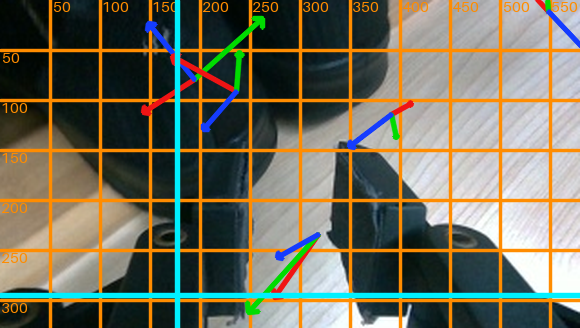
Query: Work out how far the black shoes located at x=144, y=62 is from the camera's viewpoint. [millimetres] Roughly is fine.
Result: That's 131 mm.
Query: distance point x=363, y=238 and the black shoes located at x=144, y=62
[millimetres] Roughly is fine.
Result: About 95 mm.
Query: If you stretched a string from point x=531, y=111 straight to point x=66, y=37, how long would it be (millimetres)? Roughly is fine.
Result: roughly 263 mm
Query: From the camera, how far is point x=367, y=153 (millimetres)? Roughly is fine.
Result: Point x=367, y=153 sits about 102 mm away.
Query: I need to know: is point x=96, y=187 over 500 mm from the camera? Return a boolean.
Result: false
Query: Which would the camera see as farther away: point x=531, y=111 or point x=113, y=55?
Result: I think point x=531, y=111.
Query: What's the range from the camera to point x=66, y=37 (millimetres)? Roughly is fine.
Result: Roughly 132 mm.
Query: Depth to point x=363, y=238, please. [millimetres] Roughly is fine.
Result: Approximately 86 mm.
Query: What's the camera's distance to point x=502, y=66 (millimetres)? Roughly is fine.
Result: The depth is 276 mm.
